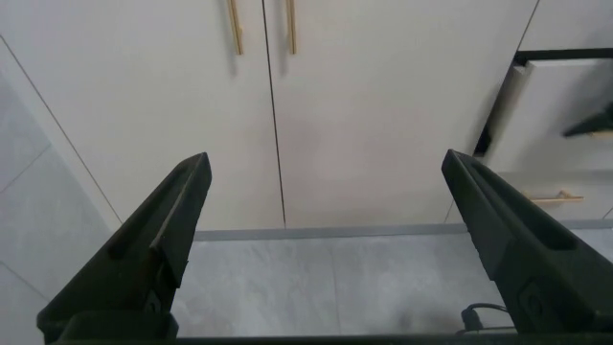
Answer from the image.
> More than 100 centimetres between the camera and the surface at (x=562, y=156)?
nope
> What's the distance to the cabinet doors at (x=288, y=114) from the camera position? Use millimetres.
Close to 561 millimetres.
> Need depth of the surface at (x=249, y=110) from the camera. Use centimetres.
About 55.0 centimetres.
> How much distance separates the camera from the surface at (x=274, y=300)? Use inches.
Close to 29.0 inches.
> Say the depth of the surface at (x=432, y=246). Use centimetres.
Roughly 83.8 centimetres.
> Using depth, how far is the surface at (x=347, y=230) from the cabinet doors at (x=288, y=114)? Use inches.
They're about 16.0 inches apart.
